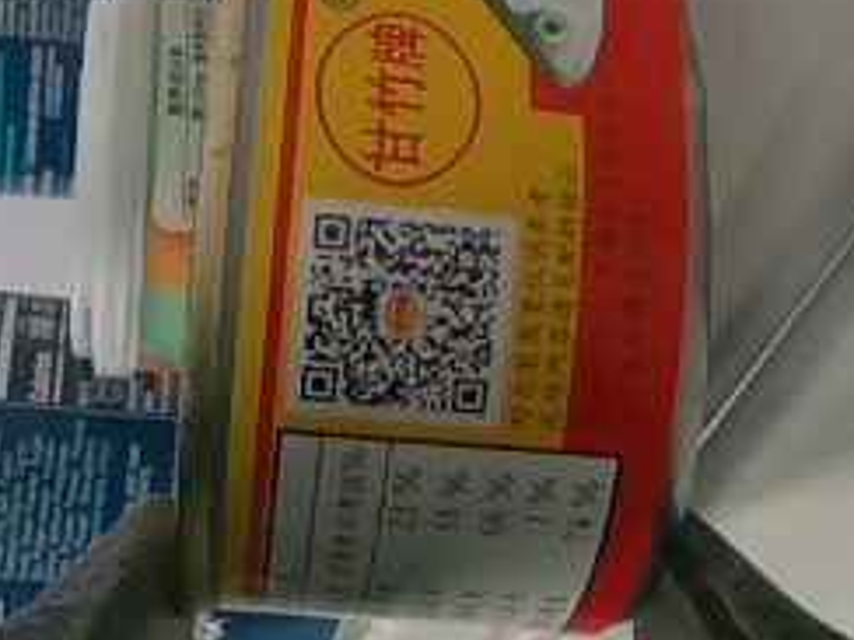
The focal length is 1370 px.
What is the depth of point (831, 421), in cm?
13.6
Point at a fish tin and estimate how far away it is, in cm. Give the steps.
Pixel: (446, 316)
Opposite edges: (214, 60), (693, 87)
Size in pixels = sqrt((693 - 214)**2 + (87 - 60)**2) = 480 px
Physical size ~ 4.1 cm
Distance = focal length * physical size / size in pixels = 1370 * 4.1 / 480 = 11.7 cm
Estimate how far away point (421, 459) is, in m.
0.117
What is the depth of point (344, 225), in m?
0.113
